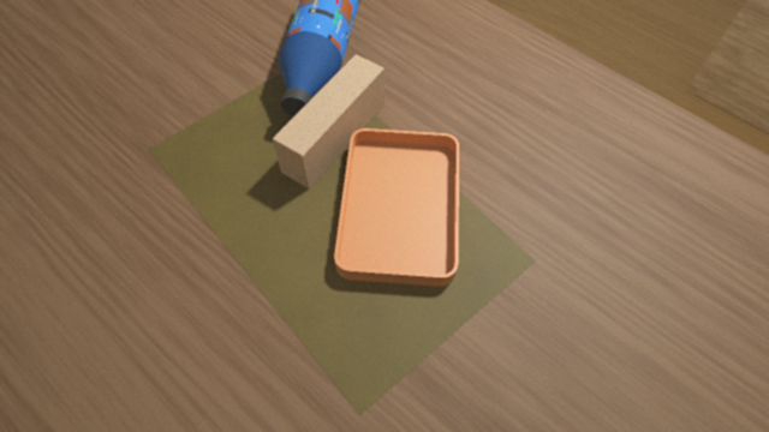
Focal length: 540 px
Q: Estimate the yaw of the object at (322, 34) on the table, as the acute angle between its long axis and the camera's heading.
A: 9 degrees
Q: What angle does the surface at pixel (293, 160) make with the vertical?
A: 0 degrees
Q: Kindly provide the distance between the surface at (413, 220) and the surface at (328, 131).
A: 12 cm
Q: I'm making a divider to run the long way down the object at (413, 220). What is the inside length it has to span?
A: 15 cm
